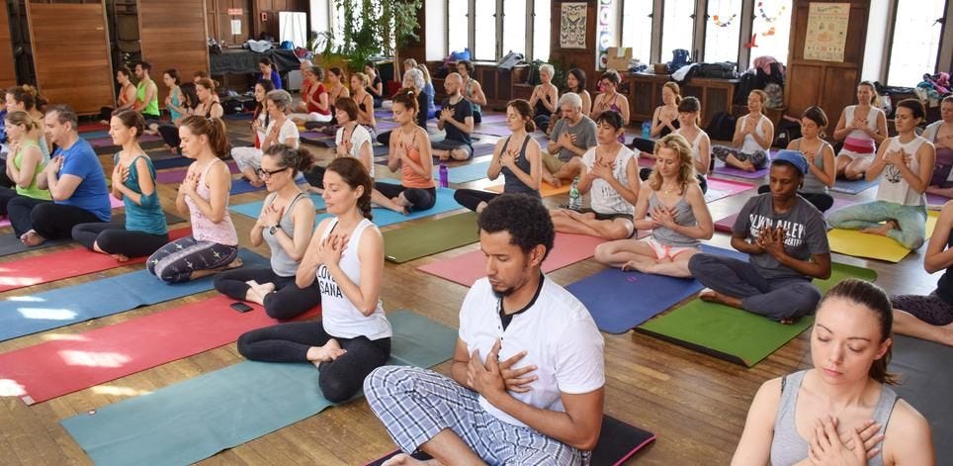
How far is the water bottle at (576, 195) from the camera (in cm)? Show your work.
Edge pixels: (575, 177), (575, 210)
Real span ≈ 25.1 cm
Span in pixels = 210 - 177 = 33 px
Focal length ≈ 800 px
Depth = focal length · real span / span in pixels = 800 · 25.1 / 33 = 608.5 cm
